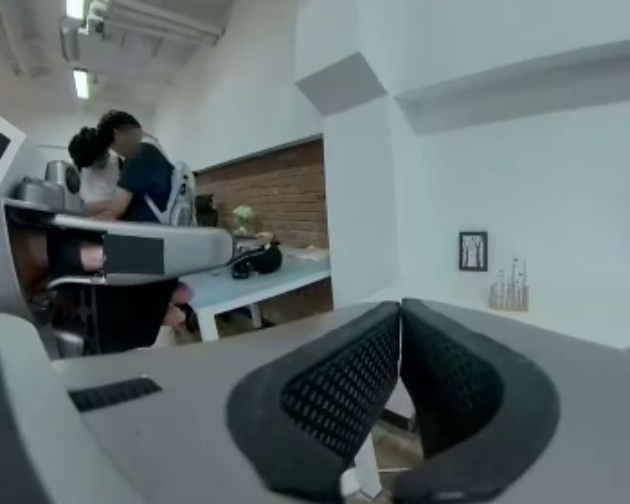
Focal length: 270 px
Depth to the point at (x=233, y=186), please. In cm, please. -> Somewhere near 258.9 centimetres.
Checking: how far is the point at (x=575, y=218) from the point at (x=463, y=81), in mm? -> approx 625 millimetres
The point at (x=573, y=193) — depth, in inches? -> Depth: 23.9 inches.
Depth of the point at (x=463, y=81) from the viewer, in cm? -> Approximately 71.1 centimetres.
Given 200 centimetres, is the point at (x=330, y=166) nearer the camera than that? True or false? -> True.
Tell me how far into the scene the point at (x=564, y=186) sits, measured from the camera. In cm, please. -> 62.5 centimetres from the camera.
